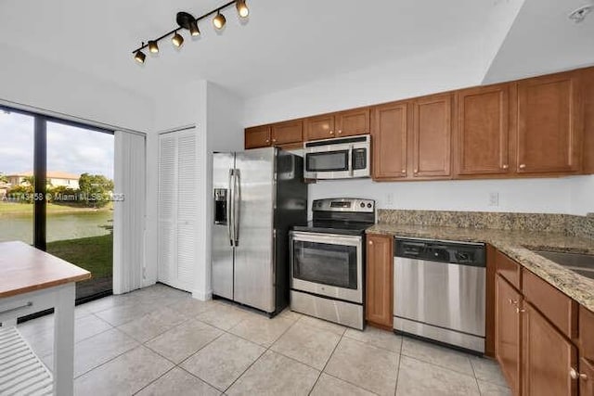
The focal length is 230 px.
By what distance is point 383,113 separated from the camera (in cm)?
249

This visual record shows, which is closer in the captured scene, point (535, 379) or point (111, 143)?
point (535, 379)

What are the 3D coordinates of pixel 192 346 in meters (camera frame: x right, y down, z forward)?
(-0.91, 1.30, 2.00)

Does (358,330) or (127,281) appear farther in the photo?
(127,281)

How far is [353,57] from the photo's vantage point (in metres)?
2.44

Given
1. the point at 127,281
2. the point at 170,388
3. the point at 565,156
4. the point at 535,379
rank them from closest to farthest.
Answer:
the point at 535,379 → the point at 170,388 → the point at 565,156 → the point at 127,281

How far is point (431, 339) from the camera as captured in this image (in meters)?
1.99

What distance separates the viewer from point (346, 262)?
2.27 m

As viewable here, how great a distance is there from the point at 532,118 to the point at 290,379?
2.86m

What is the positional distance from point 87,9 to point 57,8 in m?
0.23

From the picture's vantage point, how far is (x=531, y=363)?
3.84ft

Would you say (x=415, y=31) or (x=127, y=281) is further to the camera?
(x=127, y=281)

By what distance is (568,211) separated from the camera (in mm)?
2045

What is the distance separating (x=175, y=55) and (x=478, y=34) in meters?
2.93

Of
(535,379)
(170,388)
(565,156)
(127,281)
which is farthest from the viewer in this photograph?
(127,281)

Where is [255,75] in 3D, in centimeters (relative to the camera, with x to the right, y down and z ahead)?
(-50, -149, 279)

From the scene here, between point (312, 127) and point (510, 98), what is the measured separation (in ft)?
6.24

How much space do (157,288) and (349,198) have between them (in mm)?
2953

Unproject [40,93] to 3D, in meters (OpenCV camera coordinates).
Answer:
(-2.68, -1.10, 2.40)

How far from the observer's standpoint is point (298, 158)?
289cm

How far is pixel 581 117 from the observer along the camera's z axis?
1802 mm

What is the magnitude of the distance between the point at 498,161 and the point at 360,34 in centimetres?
169

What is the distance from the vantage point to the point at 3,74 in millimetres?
2176
